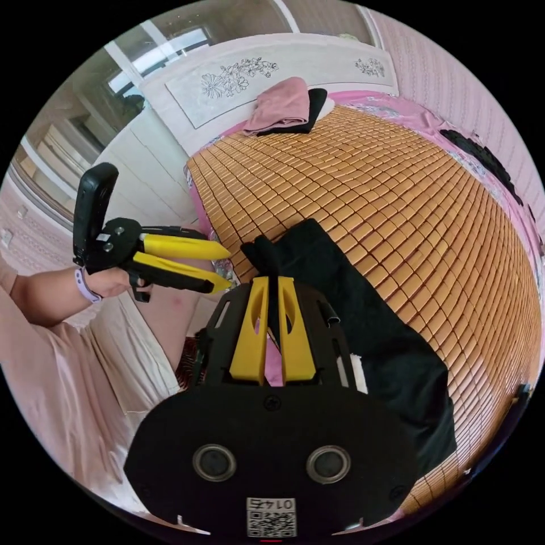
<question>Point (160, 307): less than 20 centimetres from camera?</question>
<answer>no</answer>
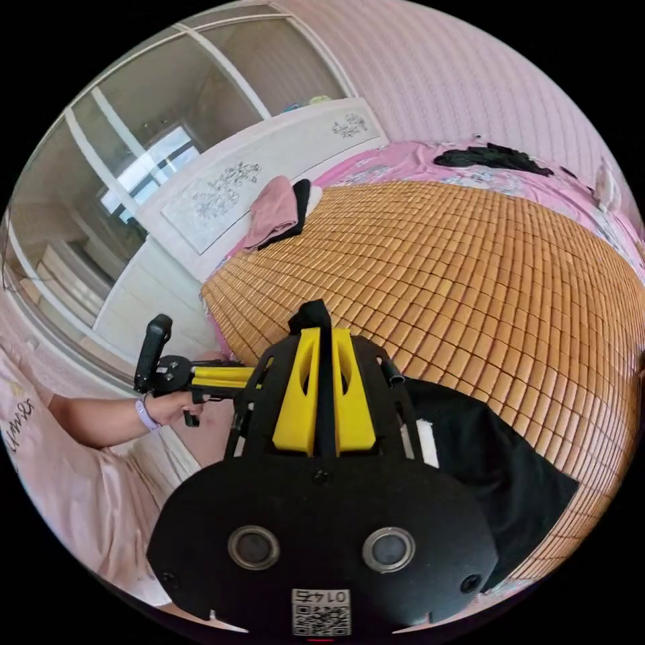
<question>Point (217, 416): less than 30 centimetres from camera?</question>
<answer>no</answer>
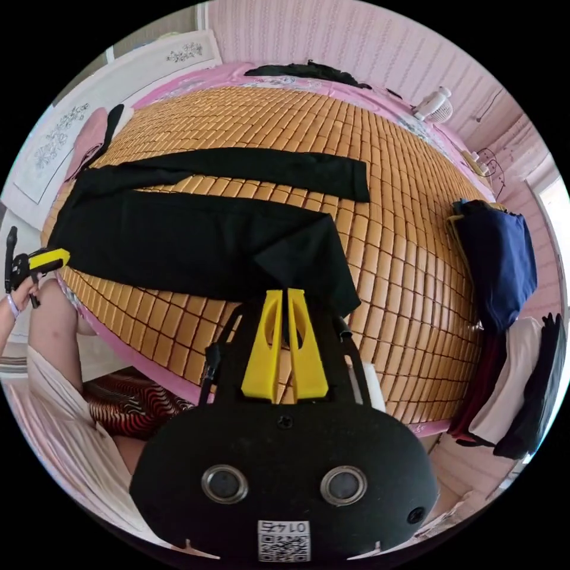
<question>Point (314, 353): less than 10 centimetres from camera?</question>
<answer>yes</answer>
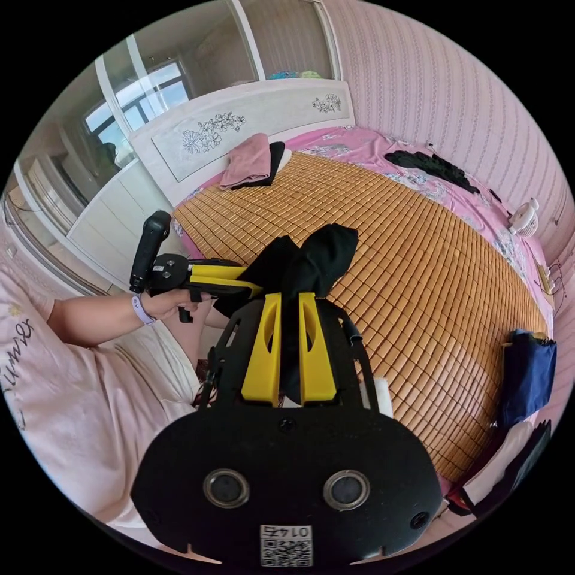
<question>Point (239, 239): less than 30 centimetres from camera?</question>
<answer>no</answer>
